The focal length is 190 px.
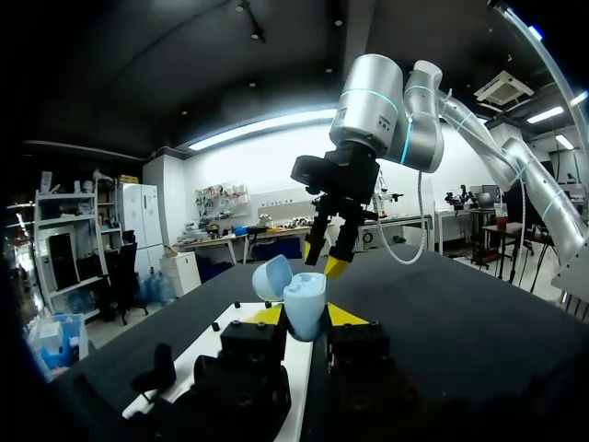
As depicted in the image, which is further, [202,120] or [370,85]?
[202,120]

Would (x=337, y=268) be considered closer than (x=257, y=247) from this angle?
Yes

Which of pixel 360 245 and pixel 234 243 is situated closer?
pixel 360 245

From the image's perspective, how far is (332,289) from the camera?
1.242 ft

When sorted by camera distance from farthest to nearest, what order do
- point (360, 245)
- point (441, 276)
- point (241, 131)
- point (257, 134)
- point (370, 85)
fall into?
point (257, 134)
point (241, 131)
point (360, 245)
point (441, 276)
point (370, 85)

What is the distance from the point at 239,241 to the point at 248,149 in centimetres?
165.0

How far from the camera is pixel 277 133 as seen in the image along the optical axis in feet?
10.18

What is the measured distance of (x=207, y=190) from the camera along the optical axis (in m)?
3.27

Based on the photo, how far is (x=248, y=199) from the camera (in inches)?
125.52

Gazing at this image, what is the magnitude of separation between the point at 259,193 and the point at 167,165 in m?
2.00

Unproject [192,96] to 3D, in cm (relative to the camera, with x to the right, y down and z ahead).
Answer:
(-200.9, -236.2, 231.3)

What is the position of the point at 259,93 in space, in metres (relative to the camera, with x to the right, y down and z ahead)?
(-0.827, -2.376, 2.645)

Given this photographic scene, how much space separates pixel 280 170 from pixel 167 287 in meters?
2.53

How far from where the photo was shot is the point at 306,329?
0.341 ft

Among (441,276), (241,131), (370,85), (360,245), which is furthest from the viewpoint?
(241,131)

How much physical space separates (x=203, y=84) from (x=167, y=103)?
0.84 meters

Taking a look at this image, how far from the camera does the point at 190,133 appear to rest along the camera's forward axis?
2843mm

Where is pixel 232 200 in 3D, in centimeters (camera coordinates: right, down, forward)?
(-133.1, -55.5, 320.5)

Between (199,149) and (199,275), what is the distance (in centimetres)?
248.7

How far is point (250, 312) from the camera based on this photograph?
0.964 ft

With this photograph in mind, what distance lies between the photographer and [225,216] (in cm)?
323.3

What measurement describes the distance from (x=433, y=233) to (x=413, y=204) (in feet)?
2.40

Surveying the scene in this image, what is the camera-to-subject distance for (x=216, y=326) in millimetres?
234
